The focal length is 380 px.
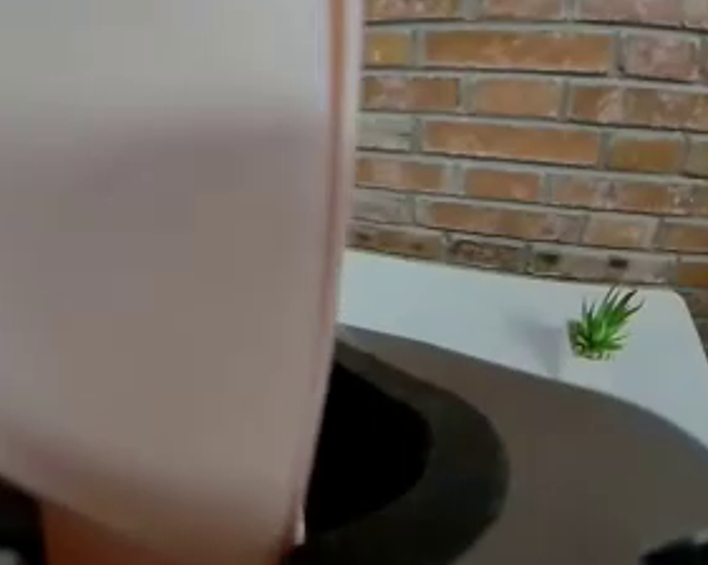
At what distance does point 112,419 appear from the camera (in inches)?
1.97

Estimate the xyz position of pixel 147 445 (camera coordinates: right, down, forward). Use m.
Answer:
(-0.028, 0.026, 0.053)

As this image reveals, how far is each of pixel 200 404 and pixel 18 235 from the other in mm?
34

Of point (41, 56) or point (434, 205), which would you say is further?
point (434, 205)

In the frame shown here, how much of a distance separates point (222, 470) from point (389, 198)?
0.550 m

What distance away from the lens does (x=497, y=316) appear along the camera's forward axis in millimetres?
505

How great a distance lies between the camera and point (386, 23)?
412 millimetres

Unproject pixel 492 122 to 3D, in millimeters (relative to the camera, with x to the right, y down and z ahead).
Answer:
(186, -186, 479)

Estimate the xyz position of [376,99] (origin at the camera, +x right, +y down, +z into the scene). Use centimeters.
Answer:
(4.2, -23.2, 48.2)

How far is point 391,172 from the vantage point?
0.552m

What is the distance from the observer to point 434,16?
0.400 m

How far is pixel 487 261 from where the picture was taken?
0.623 metres

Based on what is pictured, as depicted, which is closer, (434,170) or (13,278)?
(13,278)

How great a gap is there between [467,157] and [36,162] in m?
0.542

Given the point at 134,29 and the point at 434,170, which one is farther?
the point at 434,170

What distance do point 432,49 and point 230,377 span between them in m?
0.486

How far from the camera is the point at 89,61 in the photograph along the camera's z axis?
0.030 meters

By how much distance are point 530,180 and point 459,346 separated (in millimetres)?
233

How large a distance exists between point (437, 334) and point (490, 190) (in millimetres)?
206

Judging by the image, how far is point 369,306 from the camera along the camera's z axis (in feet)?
1.703

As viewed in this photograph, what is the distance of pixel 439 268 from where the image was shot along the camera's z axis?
56.7cm
